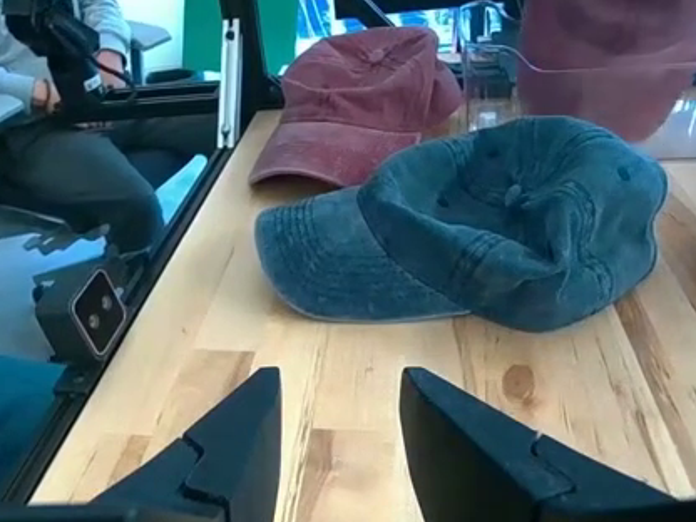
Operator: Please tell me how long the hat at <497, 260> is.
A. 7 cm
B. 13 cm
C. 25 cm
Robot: C.
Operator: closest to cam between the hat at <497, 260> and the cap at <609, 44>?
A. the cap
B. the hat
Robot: B.
